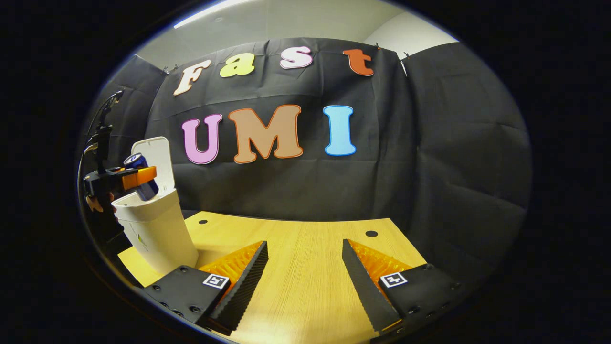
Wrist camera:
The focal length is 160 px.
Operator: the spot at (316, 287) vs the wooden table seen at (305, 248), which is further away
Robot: the wooden table seen at (305, 248)
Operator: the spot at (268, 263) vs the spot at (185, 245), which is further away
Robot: the spot at (268, 263)
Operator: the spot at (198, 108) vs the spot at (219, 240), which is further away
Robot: the spot at (198, 108)
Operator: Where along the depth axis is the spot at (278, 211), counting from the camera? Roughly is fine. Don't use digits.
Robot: seven hundred ninety-six millimetres
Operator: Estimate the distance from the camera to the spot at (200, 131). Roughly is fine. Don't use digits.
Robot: six hundred ninety-five millimetres
